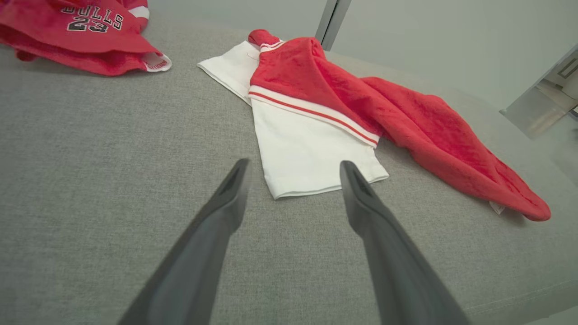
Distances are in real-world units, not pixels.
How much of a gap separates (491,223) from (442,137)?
0.121m

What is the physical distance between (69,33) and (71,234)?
213 millimetres

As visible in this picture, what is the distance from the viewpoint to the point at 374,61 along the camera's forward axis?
0.860 m

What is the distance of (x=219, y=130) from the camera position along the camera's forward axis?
22.0cm

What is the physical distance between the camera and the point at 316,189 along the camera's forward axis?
20.8 centimetres

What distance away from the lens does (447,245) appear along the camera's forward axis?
8.86 inches

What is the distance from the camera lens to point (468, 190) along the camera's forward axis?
26.6cm

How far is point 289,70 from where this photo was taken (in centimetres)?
25.6

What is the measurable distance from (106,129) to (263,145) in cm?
13.8

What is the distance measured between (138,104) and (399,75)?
0.494m

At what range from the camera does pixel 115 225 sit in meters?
0.150

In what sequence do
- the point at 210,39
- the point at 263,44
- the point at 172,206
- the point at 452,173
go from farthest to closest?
the point at 210,39 → the point at 263,44 → the point at 452,173 → the point at 172,206

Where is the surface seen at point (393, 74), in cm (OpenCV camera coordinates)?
(23.1, -17.7, 47.7)

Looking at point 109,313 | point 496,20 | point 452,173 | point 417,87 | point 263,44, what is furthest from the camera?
point 496,20

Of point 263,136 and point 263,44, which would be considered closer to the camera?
point 263,136

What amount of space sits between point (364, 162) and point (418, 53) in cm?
84.2

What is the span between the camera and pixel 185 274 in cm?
5.7

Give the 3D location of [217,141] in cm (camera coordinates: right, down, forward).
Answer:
(-6.8, -1.4, 21.2)

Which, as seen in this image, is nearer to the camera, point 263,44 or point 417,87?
point 263,44

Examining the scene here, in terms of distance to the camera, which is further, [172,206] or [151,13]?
[151,13]

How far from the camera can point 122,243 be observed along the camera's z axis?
146 millimetres

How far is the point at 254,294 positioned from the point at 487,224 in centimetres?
28.5

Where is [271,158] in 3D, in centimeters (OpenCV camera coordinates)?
(-1.6, 0.2, 21.4)
